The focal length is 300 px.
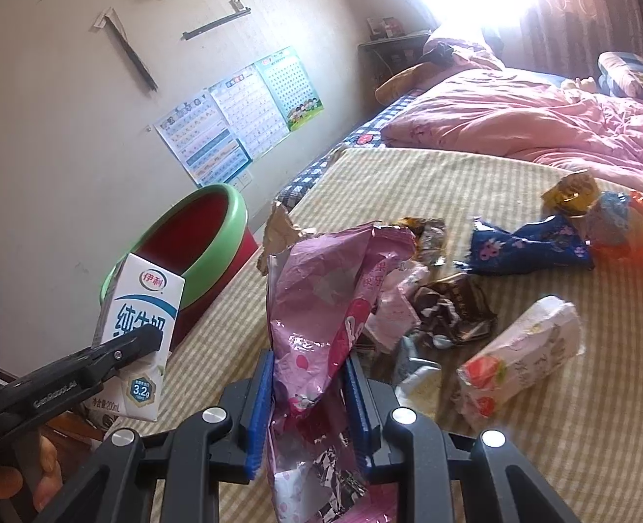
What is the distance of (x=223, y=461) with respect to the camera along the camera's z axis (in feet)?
0.197

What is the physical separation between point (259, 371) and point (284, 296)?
37mm

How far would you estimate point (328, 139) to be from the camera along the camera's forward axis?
2258 mm

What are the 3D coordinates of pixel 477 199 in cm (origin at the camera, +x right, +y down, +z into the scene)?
(16.3, -6.7, 28.4)

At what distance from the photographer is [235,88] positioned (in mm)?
1602

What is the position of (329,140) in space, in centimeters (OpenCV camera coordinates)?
(6.9, -95.9, 226.6)

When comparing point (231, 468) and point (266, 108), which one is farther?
point (266, 108)

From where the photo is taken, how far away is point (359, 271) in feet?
0.426

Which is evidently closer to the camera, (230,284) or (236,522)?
(236,522)

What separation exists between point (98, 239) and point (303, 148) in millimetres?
1501

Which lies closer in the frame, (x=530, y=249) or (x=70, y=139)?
(x=530, y=249)

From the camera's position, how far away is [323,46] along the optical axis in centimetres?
197.0

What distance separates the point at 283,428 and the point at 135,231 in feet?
5.425

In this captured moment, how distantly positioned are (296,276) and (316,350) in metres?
0.034

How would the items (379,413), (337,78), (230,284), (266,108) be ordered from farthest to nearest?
(337,78) → (266,108) → (230,284) → (379,413)

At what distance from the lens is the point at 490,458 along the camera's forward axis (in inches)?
2.16

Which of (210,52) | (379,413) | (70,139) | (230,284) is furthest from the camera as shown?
(210,52)

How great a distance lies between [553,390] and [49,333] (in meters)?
1.912

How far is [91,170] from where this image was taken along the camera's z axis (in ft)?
3.749

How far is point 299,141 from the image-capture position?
2072 millimetres

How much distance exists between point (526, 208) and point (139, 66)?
1.748 metres

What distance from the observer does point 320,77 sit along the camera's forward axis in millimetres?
2039

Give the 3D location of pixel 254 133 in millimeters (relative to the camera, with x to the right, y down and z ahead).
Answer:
(-420, -831, 1790)
